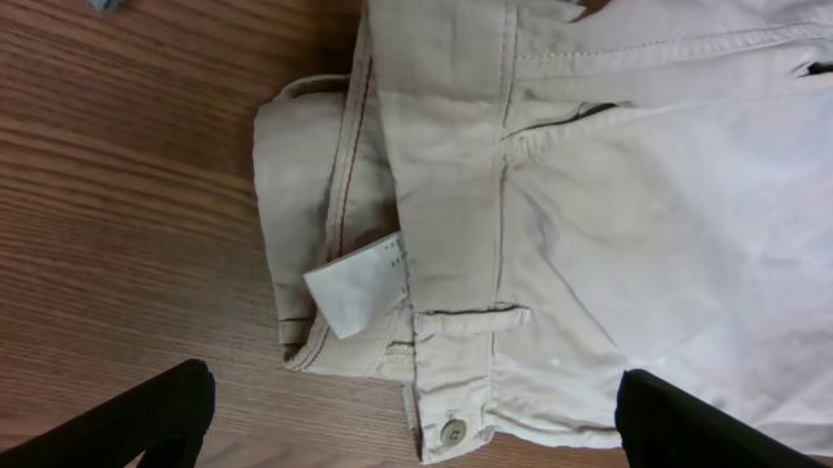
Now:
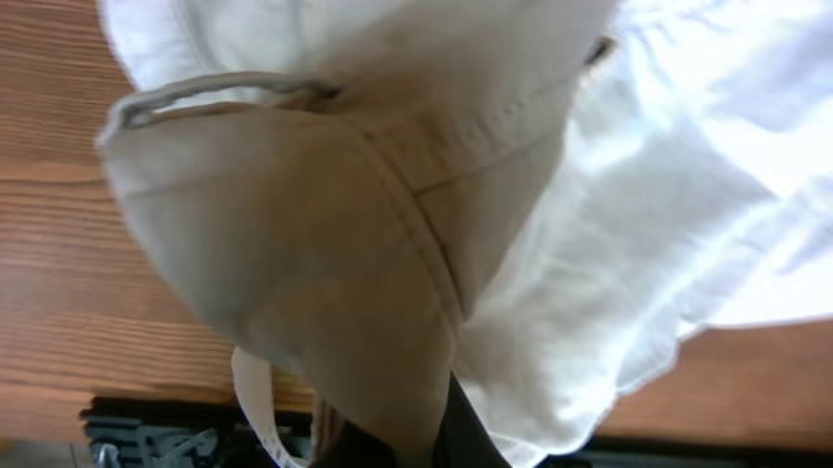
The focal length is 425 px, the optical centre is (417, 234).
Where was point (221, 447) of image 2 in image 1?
on the gripper
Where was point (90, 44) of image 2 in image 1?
[193, 321]
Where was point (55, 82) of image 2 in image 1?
[137, 347]
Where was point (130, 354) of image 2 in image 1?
out of view
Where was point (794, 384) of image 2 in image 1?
out of view
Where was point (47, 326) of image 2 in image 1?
out of view
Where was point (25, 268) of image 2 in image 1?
out of view
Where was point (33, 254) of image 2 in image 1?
out of view
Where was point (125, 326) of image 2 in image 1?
out of view
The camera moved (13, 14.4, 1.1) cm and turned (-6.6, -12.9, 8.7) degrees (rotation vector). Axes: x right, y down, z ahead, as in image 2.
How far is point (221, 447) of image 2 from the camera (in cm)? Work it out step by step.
Match in image 1: it moves with the camera, so can't triangulate
Depth by eye ≈ 6.5 cm
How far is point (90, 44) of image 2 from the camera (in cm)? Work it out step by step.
Match in image 1: (193, 321)
Lens distortion: small
Corrected for the turn = (193, 321) rotated by (6.6, 12.9, -8.7) degrees = (317, 289)
Parallax in y = 289 - 44 = 245 px
Pixels from centre = 289 - 234 = 55 px
Depth = (focal length × move down - pixels from centre × move ahead) / parallax = (425 × 14.4 - 55 × 1.1) / 245 = (6120 - 60.5) / 245 = 6059.5 / 245 = 24.7 cm
